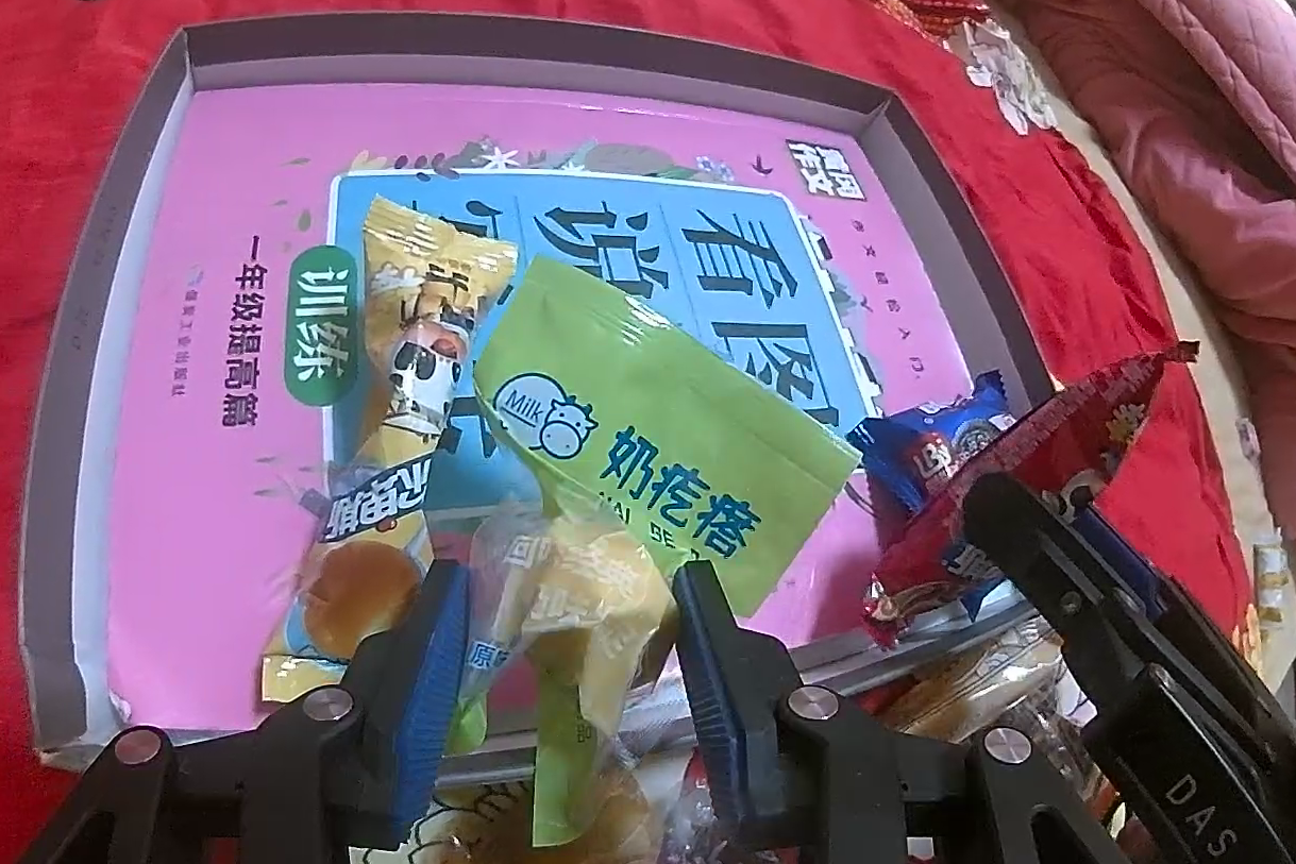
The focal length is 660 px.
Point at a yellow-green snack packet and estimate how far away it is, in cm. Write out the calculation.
Location: (611, 404)
Endpoints: (491, 336), (803, 544)
Apparent size = √((803 − 491)² + (544 − 336)²) = 375 px
Actual size ≈ 7.3 cm
Depth = focal length × actual size ÷ apparent size = 660 × 7.3 ÷ 375 = 12.8 cm
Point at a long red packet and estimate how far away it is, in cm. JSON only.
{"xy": [1072, 442], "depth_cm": 12.2}
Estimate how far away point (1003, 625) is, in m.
0.14
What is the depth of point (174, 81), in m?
0.17
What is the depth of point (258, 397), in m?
0.15
